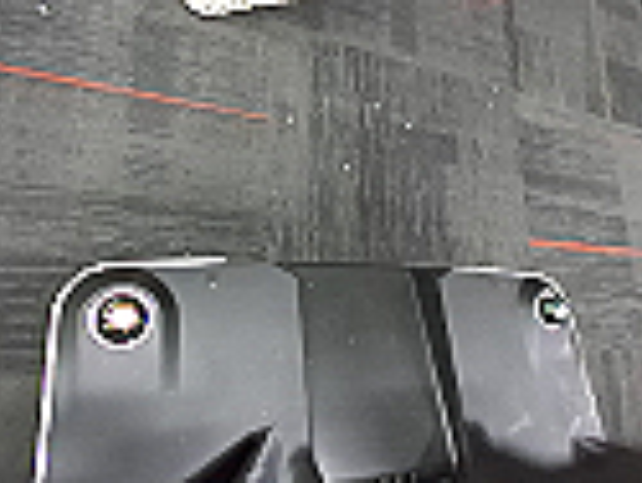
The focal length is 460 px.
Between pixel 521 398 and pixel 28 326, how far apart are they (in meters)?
0.655

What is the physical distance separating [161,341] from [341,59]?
2.318 feet

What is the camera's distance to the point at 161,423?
0.422m

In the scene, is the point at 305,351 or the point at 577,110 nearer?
the point at 305,351

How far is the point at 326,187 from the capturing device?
0.861 metres

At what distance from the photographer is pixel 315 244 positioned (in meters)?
0.825

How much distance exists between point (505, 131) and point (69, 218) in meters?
0.934

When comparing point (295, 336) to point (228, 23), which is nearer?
point (295, 336)

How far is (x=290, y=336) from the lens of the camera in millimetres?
493

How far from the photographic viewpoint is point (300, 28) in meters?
0.913

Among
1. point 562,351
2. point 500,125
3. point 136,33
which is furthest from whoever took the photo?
point 500,125

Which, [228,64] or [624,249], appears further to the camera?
[624,249]

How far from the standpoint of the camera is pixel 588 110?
124.0cm

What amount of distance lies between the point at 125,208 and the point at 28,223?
127mm

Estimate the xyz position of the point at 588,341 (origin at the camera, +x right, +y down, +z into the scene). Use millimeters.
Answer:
(626, 235, 1047)

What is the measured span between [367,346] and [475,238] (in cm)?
52.7

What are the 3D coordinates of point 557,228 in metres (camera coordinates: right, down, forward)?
(0.571, -0.031, 1.090)

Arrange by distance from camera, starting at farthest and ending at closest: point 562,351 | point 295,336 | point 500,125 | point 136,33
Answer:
point 500,125, point 136,33, point 562,351, point 295,336

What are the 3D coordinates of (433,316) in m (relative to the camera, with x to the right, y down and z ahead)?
(0.145, 0.096, 0.583)

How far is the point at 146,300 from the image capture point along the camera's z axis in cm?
45.2

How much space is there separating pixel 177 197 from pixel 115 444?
0.422 meters

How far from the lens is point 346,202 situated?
871 mm

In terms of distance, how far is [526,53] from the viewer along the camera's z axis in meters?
1.183
